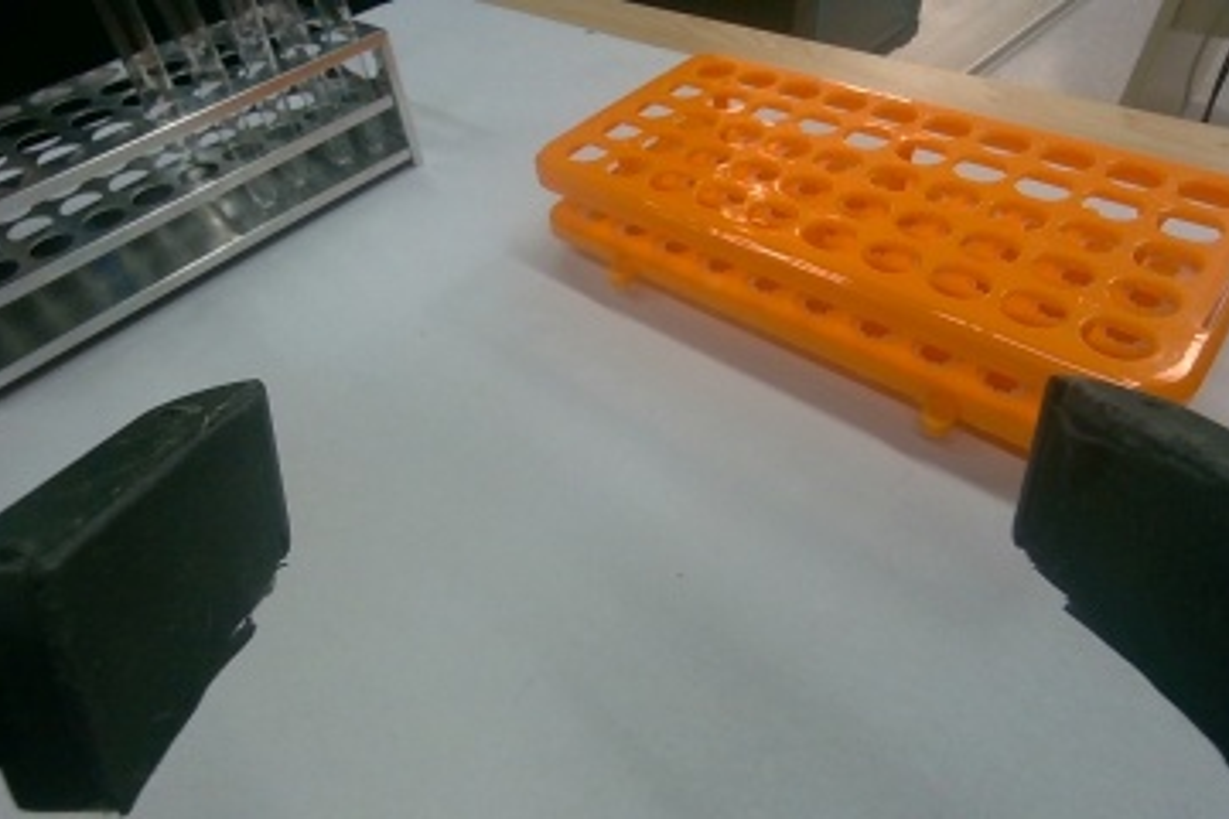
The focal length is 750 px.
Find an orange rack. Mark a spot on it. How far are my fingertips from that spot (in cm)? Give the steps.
Where the fingertips would meet: at (655, 452), depth ≈ 11.2 cm
Orange rack: at (916, 220), depth ≈ 25.6 cm
Forward = object depth − fingertip depth = 25.6 − 11.2 = 14.4 cm
Right of the fingertips ≈ 10.2 cm
Down from the fingertips ≈ -7.2 cm
Straight-line distance = √(forward² + right² + down²) = √(14.4² + 10.2² + (-7.2)²) = 19.1 cm
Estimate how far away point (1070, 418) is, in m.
0.08
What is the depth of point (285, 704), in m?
0.21
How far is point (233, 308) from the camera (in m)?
0.34
